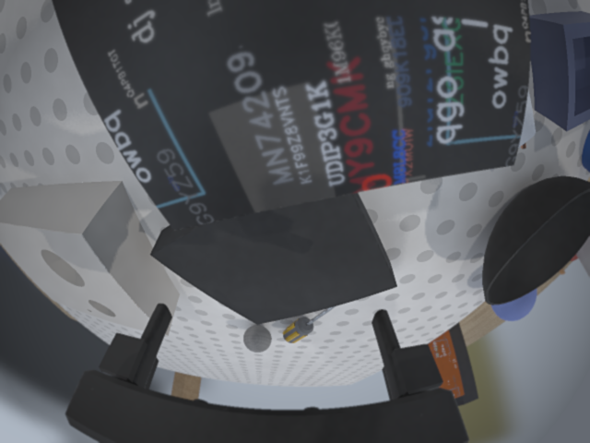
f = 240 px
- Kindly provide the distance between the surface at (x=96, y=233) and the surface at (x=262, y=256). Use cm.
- 11 centimeters.
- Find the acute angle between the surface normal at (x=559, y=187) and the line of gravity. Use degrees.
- 67°.
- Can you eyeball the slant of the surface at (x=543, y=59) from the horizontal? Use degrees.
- 90°.
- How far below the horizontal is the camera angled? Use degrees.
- 47°.
